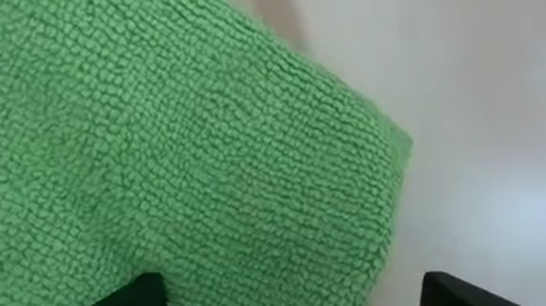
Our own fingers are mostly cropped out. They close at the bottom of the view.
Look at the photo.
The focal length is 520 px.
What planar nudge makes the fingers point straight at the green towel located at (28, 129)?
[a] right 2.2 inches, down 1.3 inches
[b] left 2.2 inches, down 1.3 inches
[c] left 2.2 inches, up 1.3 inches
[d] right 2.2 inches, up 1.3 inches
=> c
